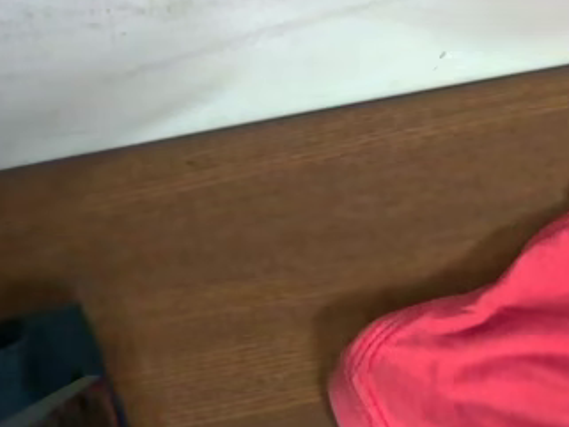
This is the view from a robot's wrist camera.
| closer: the surface at x=105, y=201 or the surface at x=516, y=287 | the surface at x=516, y=287 |
